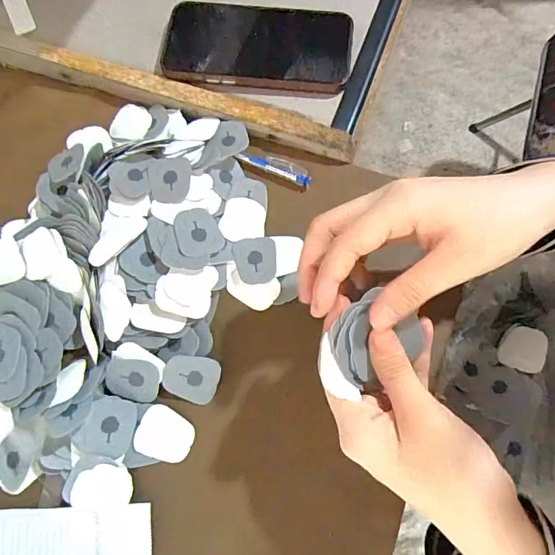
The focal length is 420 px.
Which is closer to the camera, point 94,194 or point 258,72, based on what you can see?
point 94,194

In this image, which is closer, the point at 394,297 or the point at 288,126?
the point at 394,297

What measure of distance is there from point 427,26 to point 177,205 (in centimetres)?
132.2

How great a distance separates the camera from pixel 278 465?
292 mm

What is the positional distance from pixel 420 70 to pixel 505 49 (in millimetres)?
260

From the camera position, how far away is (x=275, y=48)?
0.39m

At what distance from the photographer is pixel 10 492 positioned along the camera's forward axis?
0.957ft

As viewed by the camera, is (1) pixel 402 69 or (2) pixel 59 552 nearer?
(2) pixel 59 552

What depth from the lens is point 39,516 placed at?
283 mm

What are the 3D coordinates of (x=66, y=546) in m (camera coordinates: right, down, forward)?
(-0.140, 0.179, 0.279)

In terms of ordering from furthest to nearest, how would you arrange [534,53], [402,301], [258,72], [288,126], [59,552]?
[534,53], [258,72], [288,126], [59,552], [402,301]

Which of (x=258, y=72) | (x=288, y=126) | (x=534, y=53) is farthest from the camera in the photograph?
(x=534, y=53)

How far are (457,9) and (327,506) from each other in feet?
4.95

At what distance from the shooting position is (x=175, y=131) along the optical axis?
1.150 feet

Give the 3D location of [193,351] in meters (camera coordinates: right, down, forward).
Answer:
(-0.060, 0.053, 0.301)

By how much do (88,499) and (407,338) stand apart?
0.776 ft

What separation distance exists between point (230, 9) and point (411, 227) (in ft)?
0.93

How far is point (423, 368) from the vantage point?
255mm

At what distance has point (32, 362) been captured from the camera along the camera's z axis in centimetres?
30.1

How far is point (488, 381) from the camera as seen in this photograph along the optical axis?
351 millimetres

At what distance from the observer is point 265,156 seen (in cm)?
35.4

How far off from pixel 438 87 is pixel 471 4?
0.32 meters

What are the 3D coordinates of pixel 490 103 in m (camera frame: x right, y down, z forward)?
(0.611, -0.501, 1.205)
